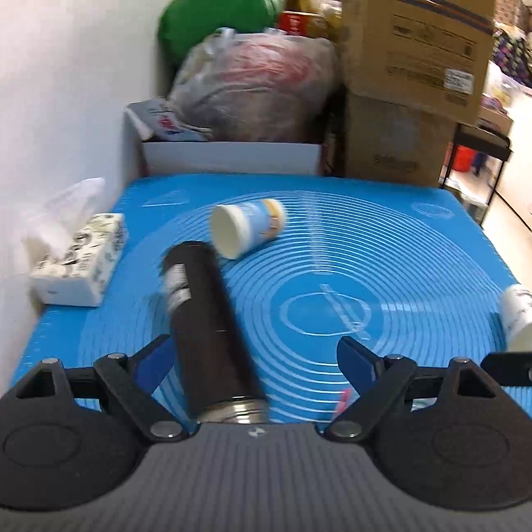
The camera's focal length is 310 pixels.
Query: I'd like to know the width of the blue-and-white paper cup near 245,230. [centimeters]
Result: 6.0 cm
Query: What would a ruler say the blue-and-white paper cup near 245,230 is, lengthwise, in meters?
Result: 0.100 m
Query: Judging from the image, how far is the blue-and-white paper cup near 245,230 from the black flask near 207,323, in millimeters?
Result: 151 mm
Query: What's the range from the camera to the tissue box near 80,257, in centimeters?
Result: 31.4 cm
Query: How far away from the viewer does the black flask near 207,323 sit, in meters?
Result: 0.242 m
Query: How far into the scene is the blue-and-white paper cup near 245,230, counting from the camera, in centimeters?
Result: 36.1 cm
